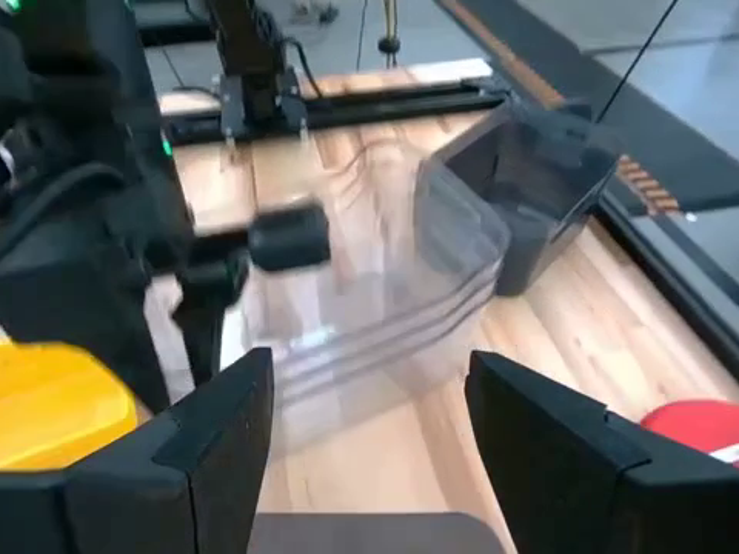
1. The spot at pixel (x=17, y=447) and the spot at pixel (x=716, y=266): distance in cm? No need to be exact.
203 centimetres
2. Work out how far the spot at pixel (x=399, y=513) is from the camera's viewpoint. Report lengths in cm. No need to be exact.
36 centimetres
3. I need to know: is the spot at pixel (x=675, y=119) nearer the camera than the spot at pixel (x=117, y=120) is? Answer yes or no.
no
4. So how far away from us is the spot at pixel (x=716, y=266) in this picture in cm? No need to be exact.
178 centimetres
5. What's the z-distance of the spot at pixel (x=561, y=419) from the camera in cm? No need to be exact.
7 centimetres
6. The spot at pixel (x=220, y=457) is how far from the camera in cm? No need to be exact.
7 centimetres
